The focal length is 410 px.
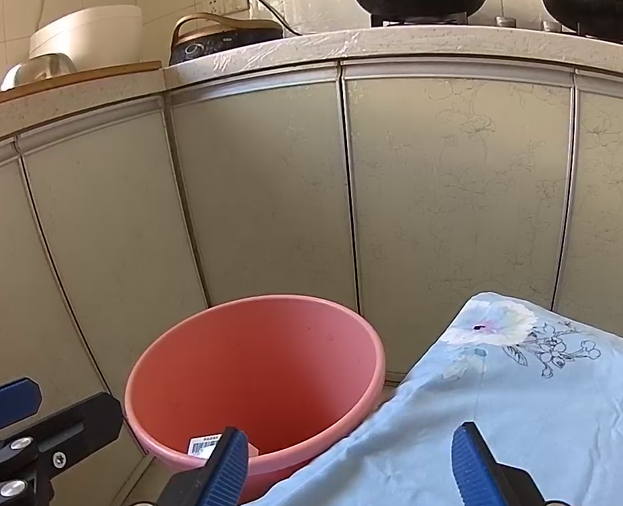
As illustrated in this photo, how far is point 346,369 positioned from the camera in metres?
0.399

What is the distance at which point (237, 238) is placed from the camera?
896 mm

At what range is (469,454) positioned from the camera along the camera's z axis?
91 millimetres

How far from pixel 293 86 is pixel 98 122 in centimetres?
35.6

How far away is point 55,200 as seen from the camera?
580 millimetres

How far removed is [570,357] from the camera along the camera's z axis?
0.283 meters

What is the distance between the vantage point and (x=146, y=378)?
0.345 meters

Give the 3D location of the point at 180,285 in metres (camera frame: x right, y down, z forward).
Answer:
(-0.297, 0.066, 0.902)

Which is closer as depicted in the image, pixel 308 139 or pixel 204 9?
pixel 308 139

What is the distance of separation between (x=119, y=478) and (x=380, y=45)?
3.058ft

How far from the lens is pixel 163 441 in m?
0.324

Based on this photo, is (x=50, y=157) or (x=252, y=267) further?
(x=252, y=267)

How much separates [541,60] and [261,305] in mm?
576

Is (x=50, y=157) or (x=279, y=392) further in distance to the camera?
(x=50, y=157)

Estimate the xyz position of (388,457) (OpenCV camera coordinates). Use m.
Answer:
(0.048, 0.130, 0.238)

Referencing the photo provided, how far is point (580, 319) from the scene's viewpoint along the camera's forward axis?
691mm

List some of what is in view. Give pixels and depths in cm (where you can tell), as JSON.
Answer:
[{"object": "counter", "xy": [448, 44], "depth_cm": 58.4}, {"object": "pink bucket", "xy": [254, 366], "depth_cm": 44.4}, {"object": "white barcode label", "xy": [207, 445]}, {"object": "light blue flowered cloth", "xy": [549, 453], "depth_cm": 21.7}]

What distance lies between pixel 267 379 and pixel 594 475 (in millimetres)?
348
